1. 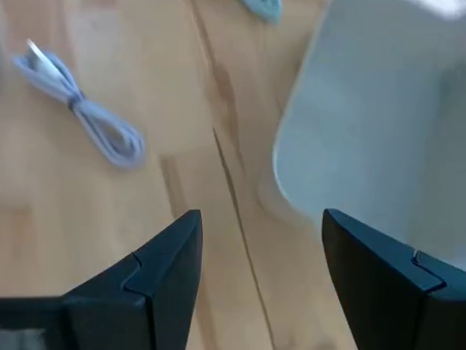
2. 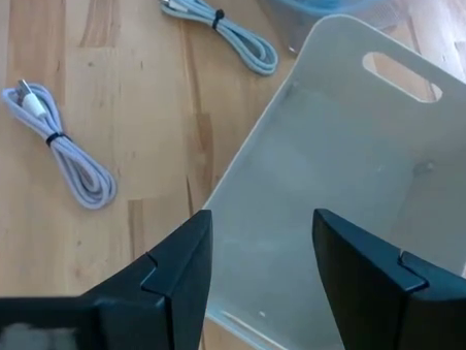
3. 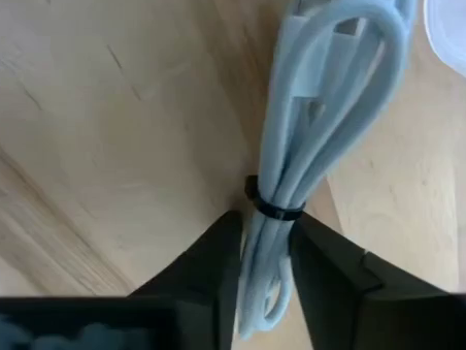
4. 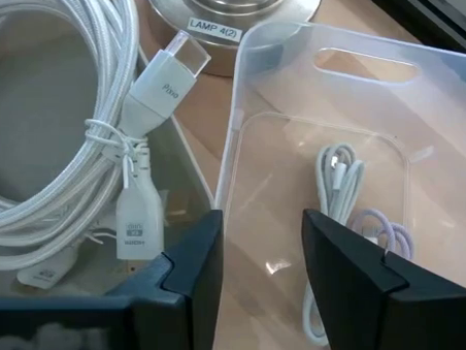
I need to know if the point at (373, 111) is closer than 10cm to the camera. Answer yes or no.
No
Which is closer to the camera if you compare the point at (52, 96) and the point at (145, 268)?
It's the point at (145, 268).
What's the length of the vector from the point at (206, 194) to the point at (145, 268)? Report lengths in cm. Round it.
roughly 7cm
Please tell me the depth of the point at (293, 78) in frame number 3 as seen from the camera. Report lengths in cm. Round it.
Somewhere near 7cm.
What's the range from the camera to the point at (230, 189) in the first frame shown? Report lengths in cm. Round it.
I'd estimate 25cm.
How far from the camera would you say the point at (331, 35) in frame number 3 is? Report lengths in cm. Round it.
7cm from the camera.
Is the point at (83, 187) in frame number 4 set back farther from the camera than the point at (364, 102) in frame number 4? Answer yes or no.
No
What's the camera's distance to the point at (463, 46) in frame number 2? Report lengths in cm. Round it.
31cm, roughly.
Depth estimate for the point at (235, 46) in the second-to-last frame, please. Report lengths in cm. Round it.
8cm, roughly.
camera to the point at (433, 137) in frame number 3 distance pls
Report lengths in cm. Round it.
Depth: 11cm.
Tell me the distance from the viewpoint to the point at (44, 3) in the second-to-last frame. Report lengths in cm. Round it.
Maybe 7cm.
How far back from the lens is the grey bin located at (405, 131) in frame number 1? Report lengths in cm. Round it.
Around 27cm.
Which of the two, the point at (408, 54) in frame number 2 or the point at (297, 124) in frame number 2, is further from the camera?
The point at (297, 124) in frame number 2 is the more distant one.
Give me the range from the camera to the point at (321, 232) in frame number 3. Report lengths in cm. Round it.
It's 9cm away.
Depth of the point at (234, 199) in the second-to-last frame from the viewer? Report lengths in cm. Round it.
About 10cm.
